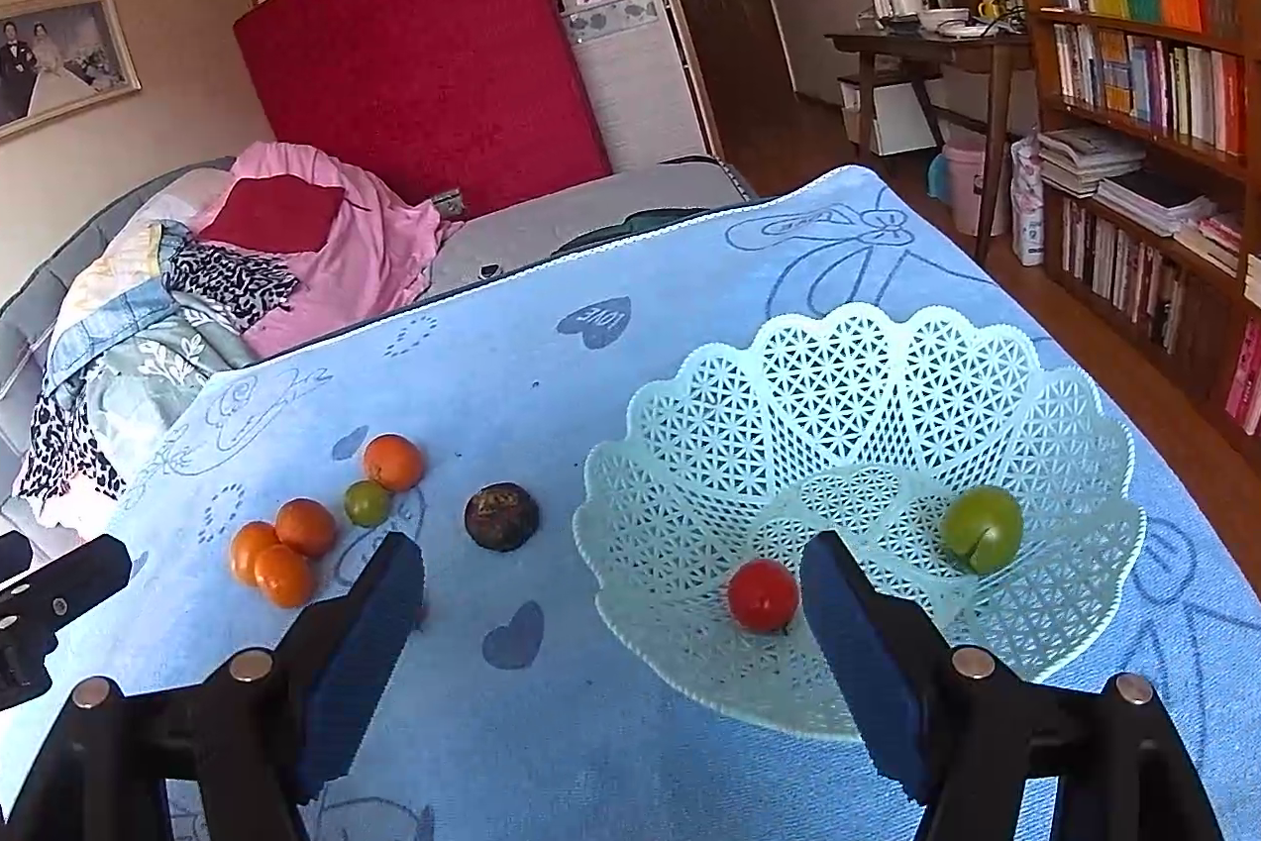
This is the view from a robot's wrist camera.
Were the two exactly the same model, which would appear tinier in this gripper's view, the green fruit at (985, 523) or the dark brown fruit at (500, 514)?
The dark brown fruit
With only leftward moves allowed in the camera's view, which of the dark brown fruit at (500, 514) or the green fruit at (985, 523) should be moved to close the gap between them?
The green fruit
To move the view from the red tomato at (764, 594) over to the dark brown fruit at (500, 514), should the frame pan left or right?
Left
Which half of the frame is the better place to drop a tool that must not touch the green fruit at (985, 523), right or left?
Left
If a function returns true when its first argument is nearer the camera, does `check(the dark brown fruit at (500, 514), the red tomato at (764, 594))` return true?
No
